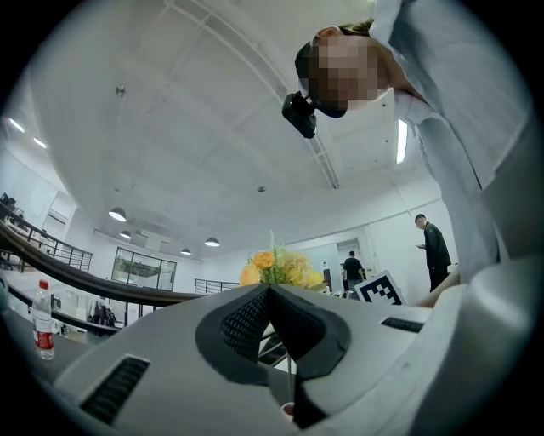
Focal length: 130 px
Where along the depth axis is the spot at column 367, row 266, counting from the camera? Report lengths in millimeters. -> Roughly 3545 mm.
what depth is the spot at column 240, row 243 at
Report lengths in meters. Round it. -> It's about 4.95 m away.
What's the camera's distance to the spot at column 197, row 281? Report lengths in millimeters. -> Roughly 6315 mm from the viewpoint.
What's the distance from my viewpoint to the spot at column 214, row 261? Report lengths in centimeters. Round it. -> That's 589 cm.
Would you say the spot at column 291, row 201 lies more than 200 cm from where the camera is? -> yep
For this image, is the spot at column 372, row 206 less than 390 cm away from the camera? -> yep
